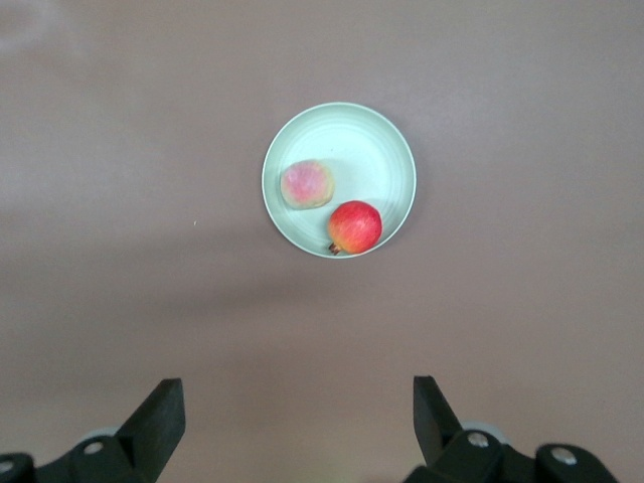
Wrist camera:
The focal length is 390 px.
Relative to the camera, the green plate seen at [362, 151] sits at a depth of 576 millimetres.
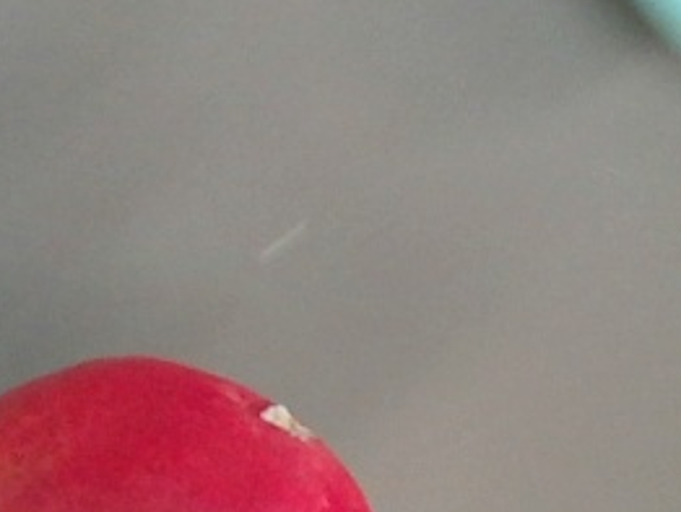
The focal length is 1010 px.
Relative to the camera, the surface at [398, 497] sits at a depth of 374 millimetres.
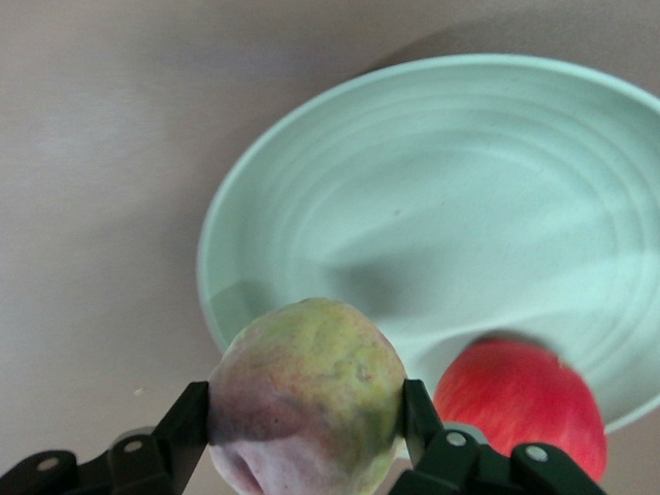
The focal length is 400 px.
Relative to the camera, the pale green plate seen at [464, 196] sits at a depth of 174 millimetres.
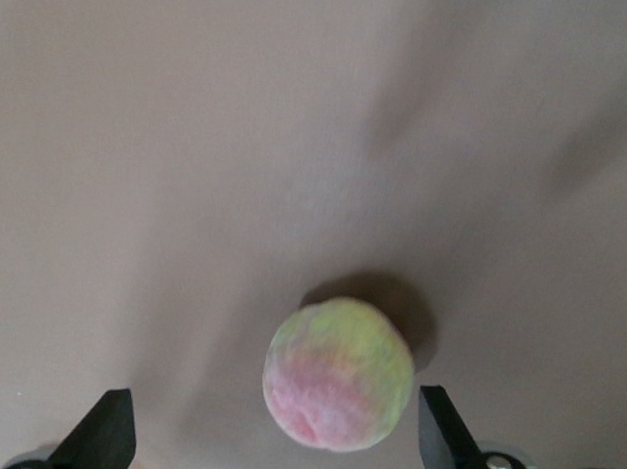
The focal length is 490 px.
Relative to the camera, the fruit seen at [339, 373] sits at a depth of 218 millimetres.
